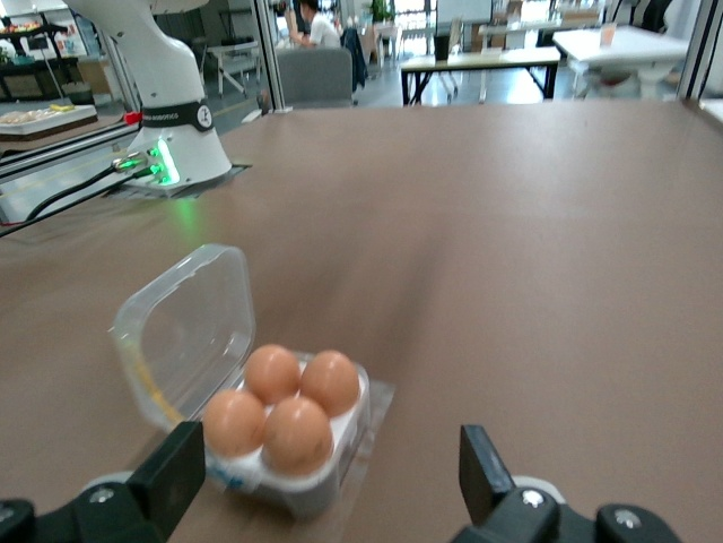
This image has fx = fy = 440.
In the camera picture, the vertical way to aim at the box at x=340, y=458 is down.
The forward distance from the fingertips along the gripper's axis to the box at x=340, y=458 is 9.2 centimetres.
